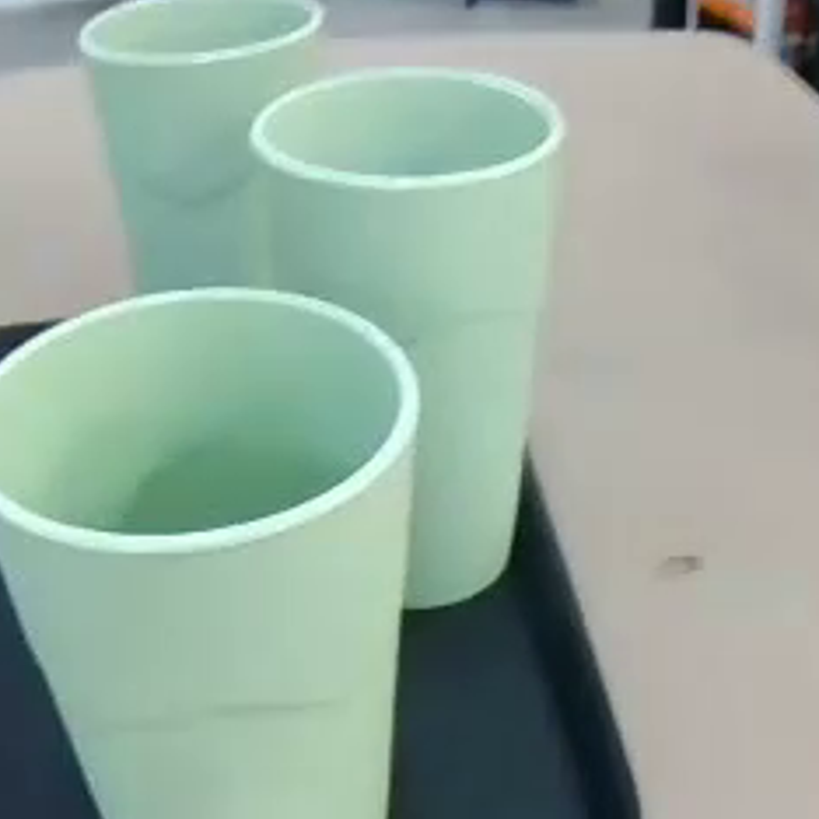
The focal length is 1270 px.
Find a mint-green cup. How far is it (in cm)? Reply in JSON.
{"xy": [187, 463], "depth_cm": 28.8}
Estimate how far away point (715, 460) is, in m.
0.483
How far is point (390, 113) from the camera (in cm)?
37.2
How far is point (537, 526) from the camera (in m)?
0.429
